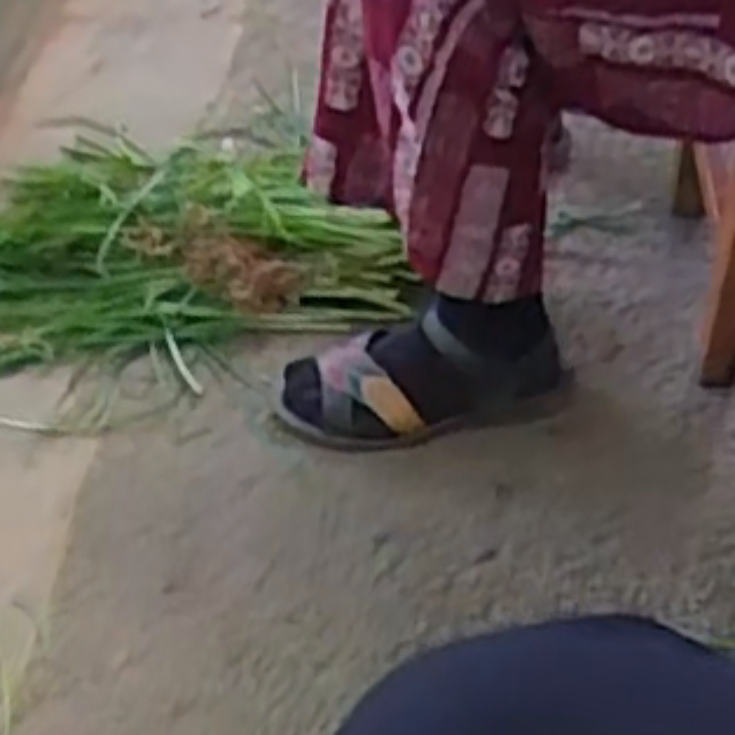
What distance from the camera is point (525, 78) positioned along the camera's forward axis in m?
0.948

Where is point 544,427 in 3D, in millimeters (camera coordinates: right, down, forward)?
(142, 48, 1162)

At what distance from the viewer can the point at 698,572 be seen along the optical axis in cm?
106.2

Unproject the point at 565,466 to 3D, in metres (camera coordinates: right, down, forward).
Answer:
(0.155, 0.078, 1.134)

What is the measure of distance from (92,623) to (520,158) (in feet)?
1.475

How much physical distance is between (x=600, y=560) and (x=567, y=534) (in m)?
0.031

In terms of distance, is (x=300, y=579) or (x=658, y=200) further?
(x=658, y=200)

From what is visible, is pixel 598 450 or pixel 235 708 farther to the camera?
pixel 598 450

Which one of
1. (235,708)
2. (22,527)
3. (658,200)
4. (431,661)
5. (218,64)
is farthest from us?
(218,64)

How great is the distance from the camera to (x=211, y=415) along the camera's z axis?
1.206 metres

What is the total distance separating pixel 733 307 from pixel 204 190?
496 millimetres

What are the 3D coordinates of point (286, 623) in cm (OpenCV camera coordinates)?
(-5.7, 18.0, 100.7)

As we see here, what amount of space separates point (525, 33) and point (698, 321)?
16.46 inches

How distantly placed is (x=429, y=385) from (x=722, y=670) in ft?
2.436

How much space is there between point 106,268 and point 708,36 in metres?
0.628

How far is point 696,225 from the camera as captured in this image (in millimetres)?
1354

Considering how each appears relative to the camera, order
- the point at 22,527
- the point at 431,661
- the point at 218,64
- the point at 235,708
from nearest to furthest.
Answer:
1. the point at 431,661
2. the point at 235,708
3. the point at 22,527
4. the point at 218,64

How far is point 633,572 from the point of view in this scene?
107.0cm

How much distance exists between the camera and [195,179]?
53.84 inches

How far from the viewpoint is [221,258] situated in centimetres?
130.0

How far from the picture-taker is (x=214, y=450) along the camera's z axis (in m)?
1.173

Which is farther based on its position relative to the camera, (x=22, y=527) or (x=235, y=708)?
(x=22, y=527)

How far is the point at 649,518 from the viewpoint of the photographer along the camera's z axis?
1.098 m
